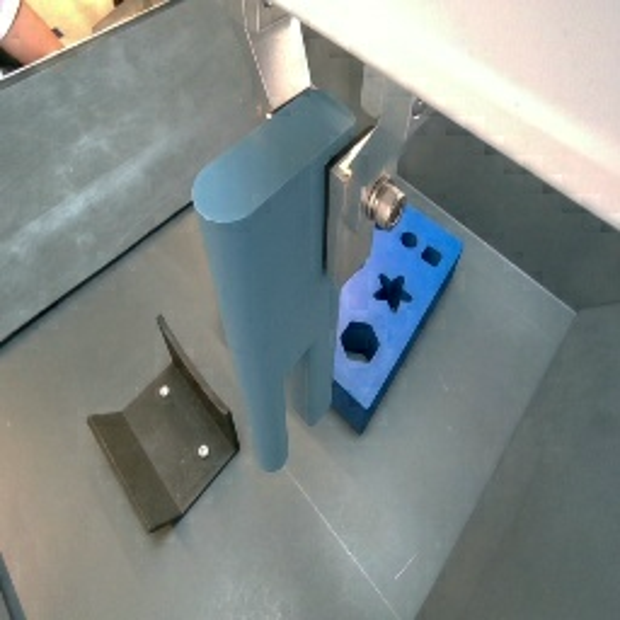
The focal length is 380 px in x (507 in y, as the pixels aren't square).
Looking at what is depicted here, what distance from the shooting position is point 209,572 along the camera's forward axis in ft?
1.18

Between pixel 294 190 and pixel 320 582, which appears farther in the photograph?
pixel 320 582

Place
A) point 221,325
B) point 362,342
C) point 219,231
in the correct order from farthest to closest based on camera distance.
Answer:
point 221,325
point 362,342
point 219,231

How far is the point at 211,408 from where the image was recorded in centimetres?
39.0

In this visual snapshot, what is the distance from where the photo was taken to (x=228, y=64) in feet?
2.03

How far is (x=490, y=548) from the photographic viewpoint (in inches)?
13.54

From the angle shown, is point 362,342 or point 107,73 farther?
point 107,73

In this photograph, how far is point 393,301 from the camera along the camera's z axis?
457 millimetres

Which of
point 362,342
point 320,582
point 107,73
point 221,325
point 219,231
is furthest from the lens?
point 107,73

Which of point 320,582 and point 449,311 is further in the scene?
point 449,311

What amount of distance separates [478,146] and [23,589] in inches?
25.63

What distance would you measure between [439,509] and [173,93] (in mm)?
559

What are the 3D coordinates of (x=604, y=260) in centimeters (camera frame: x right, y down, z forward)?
(37.2, -4.6, 46.1)

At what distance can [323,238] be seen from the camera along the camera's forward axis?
0.438 feet

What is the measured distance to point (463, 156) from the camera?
541 millimetres

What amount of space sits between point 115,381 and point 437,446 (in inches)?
14.95

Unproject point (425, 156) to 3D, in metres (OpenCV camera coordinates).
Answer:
(0.189, -0.178, 0.581)

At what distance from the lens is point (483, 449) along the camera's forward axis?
417mm

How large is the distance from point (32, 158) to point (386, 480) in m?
0.53

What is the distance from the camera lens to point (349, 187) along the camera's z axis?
0.11 meters

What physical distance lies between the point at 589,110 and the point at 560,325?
0.53 metres

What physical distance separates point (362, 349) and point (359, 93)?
34.8cm

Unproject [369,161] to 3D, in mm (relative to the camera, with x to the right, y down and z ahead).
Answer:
(19, -32, 107)
